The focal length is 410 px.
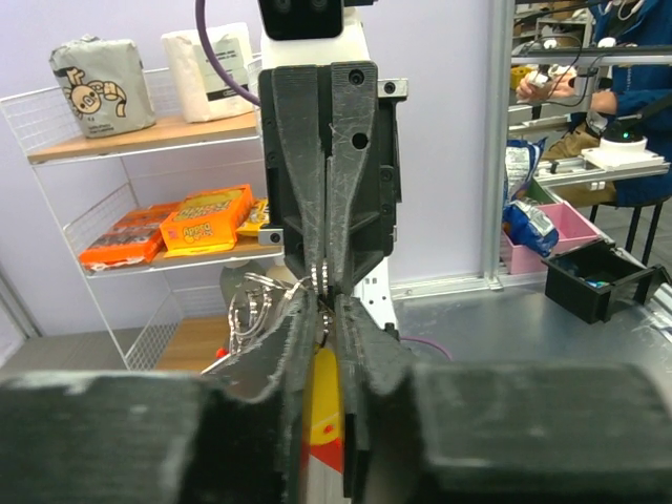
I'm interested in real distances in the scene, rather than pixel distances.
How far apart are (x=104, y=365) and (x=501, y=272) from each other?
80.2cm

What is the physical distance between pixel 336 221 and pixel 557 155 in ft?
4.528

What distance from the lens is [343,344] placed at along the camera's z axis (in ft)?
0.313

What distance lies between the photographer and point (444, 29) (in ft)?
2.063

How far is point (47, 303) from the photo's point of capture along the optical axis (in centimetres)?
88.3

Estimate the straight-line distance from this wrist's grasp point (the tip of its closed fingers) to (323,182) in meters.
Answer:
0.057

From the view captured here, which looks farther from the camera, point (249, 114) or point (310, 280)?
point (249, 114)

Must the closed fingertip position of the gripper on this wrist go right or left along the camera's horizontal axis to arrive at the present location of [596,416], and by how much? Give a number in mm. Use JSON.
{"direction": "right", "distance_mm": 24}

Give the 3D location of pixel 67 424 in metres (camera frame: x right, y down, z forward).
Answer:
(-0.021, 0.013, 0.031)

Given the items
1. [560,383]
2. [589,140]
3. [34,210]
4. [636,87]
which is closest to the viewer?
[560,383]

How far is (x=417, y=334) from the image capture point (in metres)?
0.724

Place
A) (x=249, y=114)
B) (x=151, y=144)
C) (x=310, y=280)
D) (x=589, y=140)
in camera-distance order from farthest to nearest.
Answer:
(x=589, y=140)
(x=249, y=114)
(x=151, y=144)
(x=310, y=280)

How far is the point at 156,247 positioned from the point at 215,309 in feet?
0.926

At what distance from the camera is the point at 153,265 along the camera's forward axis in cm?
56.8

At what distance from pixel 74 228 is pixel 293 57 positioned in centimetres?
49.8

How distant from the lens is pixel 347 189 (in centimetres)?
17.2

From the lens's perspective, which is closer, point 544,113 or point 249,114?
point 249,114

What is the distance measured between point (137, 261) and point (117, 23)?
0.371m

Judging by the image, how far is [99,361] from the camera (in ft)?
2.582

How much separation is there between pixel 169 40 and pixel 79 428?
56.6cm

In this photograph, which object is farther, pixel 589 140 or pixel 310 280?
pixel 589 140

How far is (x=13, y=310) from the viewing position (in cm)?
87.9

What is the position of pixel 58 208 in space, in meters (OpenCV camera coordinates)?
(-0.502, -0.082, 0.734)

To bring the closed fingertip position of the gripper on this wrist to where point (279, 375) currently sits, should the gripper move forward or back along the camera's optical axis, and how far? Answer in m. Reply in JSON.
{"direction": "back", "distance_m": 0.072}

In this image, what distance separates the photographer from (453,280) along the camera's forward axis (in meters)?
0.838

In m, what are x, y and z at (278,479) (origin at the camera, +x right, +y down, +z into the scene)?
(-0.008, 0.032, 0.058)

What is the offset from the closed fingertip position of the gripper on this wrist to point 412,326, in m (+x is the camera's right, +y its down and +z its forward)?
(0.139, 0.112, 0.596)
